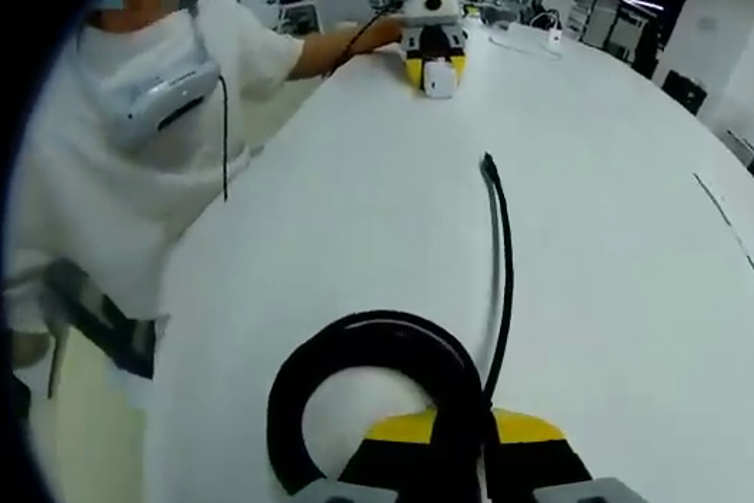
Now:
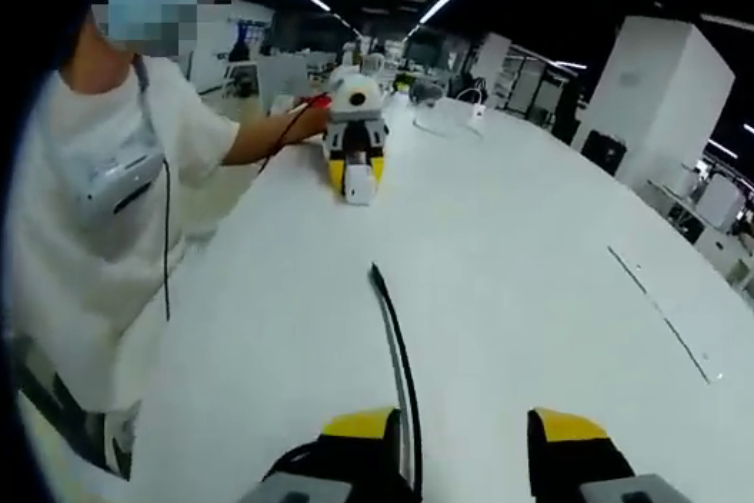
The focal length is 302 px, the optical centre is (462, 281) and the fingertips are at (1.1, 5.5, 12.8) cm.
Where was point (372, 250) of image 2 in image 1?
[456, 138]
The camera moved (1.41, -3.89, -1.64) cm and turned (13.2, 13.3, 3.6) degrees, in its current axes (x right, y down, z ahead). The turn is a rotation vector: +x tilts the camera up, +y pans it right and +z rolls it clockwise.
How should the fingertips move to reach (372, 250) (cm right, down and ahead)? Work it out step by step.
In image 1: (456, 138)
Lens distortion: too large to triangulate
Estimated depth ≈ 29.0 cm
Right of the camera ≈ -9.1 cm
Down from the camera ≈ -3.0 cm
From the fingertips = (right, down, depth) − fingertips = (-9.1, -3.0, 29.0) − (1.1, 5.5, 12.8) = (-10.2, -8.5, 16.2) cm
Between the fingers? no
